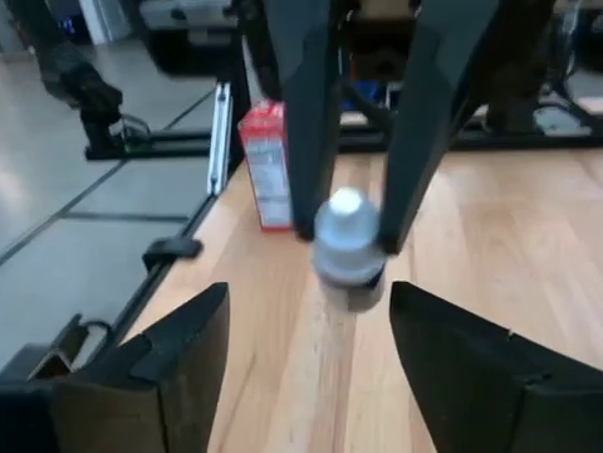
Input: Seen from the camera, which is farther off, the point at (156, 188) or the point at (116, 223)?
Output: point at (156, 188)
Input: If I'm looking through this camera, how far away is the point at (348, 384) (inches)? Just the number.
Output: 10.8
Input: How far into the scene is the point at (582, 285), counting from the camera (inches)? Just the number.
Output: 13.2
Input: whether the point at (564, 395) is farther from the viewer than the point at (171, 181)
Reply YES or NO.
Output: NO
